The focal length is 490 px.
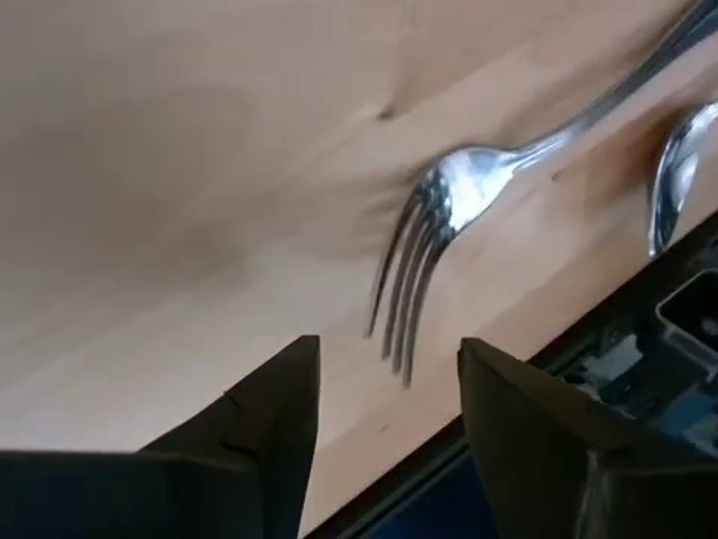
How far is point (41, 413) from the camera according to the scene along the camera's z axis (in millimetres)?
99

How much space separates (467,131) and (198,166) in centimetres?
7.3

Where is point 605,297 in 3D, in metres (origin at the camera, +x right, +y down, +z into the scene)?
(0.112, 0.013, 0.228)

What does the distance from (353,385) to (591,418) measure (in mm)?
98

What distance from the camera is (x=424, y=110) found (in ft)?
0.391

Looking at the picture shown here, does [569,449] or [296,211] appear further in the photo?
[296,211]

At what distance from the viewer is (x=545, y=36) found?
5.15 inches

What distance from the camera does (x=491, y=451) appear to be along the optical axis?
0.273 ft

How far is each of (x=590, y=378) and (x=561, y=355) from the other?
0.062ft

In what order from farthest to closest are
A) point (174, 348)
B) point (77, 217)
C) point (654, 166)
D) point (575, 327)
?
point (575, 327), point (654, 166), point (174, 348), point (77, 217)

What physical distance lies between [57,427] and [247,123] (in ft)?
0.258

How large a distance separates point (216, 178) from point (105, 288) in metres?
0.031

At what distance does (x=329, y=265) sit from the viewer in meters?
0.126

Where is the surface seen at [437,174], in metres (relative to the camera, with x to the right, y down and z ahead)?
(0.020, -0.025, 0.130)

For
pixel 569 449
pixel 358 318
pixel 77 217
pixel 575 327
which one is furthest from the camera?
pixel 575 327

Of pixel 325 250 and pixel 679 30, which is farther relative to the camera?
pixel 679 30

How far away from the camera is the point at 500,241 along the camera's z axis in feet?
0.541

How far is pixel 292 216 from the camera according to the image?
0.112 metres

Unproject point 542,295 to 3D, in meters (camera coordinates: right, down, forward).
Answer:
(0.073, 0.010, 0.198)

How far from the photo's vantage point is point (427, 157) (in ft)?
0.417

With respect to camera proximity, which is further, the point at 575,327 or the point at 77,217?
the point at 575,327

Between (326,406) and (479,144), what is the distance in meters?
0.091

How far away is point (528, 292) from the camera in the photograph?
192mm
